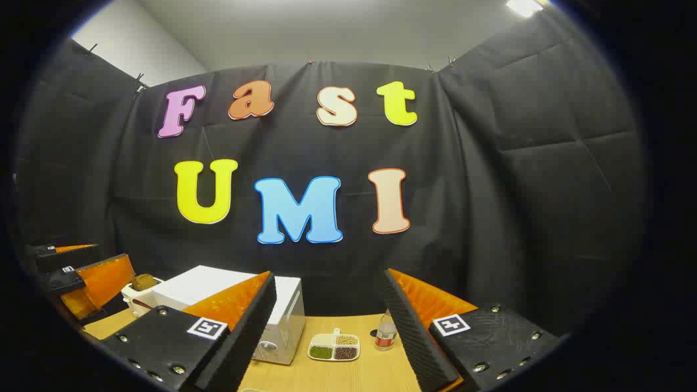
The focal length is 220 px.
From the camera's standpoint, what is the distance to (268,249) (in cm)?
79.1

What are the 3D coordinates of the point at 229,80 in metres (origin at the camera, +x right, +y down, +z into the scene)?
(-0.581, -0.657, 0.782)

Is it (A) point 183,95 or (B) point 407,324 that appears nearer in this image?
(B) point 407,324

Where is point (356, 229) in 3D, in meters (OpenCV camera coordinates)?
(0.034, 0.152, 0.848)

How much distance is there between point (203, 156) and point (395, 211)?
87.5 cm

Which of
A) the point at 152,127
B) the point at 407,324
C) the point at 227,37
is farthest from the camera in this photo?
the point at 227,37

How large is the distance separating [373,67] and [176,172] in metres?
1.147

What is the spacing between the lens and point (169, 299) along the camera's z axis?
34.0 cm

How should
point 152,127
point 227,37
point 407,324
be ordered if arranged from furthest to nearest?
point 227,37 > point 152,127 > point 407,324

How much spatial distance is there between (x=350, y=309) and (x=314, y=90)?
113.8 centimetres

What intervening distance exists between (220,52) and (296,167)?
2.132 m

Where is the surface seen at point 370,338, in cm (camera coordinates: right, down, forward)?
(9.2, 54.7, 56.3)

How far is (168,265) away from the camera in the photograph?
68.6 centimetres

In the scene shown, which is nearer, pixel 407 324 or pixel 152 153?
pixel 407 324

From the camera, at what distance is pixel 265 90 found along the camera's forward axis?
805mm

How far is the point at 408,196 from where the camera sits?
2.908 feet

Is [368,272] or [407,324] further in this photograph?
[368,272]

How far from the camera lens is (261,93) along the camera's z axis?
31.58 inches

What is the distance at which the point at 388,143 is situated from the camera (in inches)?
35.03

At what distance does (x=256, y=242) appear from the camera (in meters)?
0.785

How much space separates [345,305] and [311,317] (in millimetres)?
185

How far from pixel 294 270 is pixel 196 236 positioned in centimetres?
46.8

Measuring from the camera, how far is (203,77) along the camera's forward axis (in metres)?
0.752
